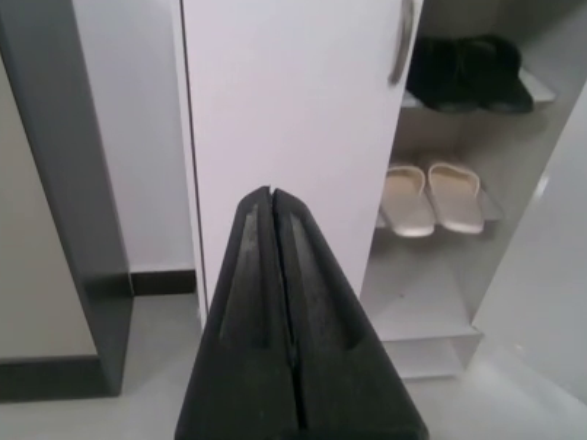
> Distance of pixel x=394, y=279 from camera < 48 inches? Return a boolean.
true
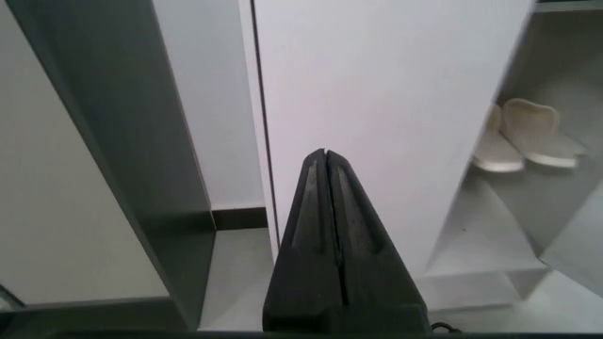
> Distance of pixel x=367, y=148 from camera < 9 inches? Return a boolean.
false
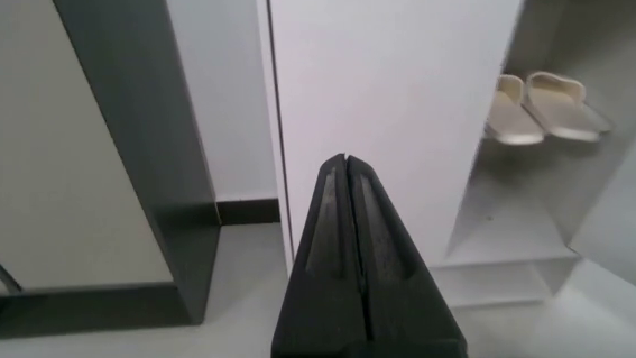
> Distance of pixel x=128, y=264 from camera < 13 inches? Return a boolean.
false
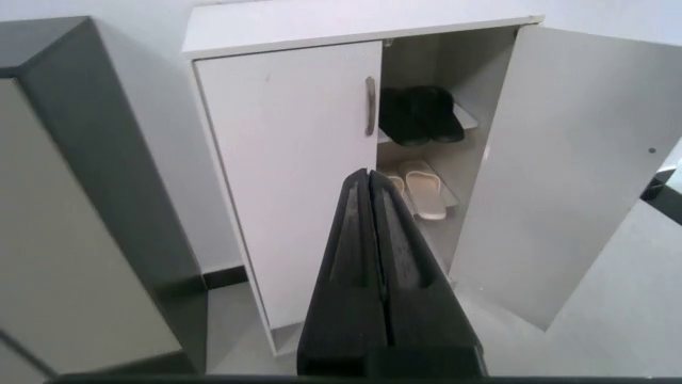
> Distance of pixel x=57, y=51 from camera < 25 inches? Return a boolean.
true
